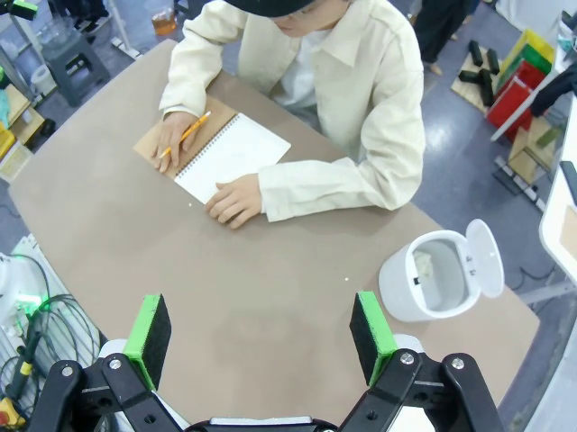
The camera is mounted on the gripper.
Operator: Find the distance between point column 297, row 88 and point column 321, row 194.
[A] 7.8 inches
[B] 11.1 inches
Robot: B
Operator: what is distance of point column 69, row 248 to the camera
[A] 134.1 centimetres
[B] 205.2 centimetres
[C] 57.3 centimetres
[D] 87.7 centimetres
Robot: C
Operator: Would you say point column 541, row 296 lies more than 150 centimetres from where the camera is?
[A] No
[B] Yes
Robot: A
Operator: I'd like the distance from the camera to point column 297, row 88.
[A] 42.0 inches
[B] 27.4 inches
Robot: B
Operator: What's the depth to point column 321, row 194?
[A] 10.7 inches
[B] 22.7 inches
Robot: B
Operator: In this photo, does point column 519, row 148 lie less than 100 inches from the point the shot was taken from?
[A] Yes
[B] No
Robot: A
